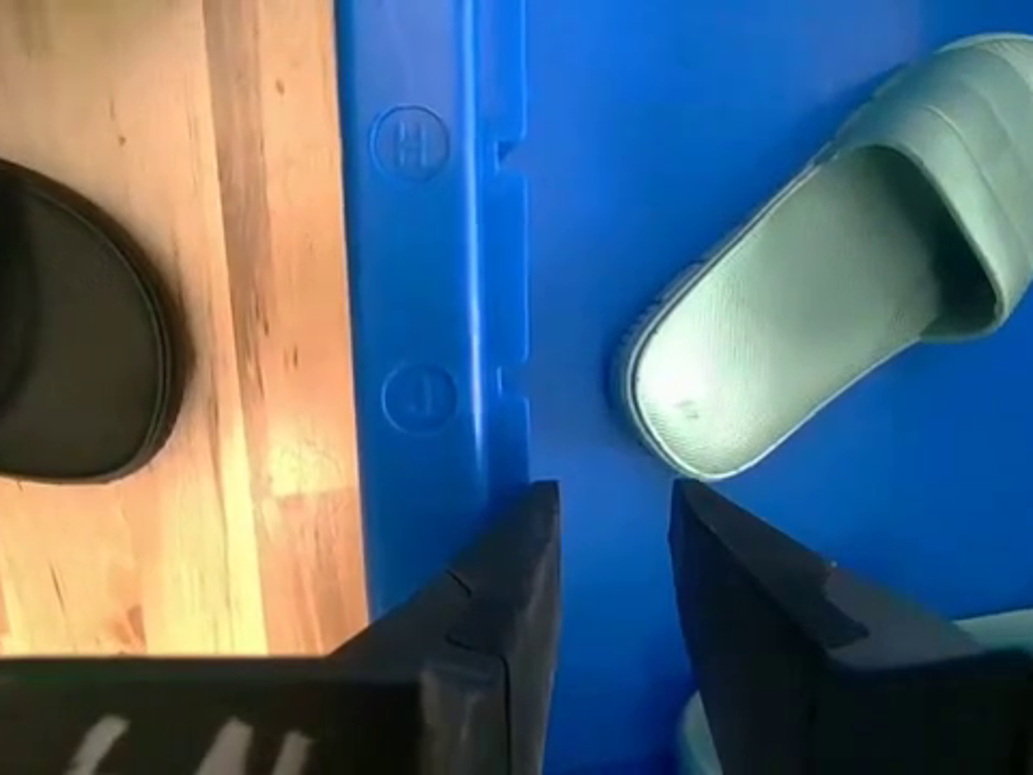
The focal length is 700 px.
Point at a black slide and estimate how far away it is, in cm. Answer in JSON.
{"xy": [16, 319], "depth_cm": 21.9}
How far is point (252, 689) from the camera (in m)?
0.034
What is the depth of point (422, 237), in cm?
8.8
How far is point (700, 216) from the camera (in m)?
0.302
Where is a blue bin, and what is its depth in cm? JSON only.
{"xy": [575, 130], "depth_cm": 28.4}
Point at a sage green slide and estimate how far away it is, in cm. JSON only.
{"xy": [885, 257], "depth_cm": 29.8}
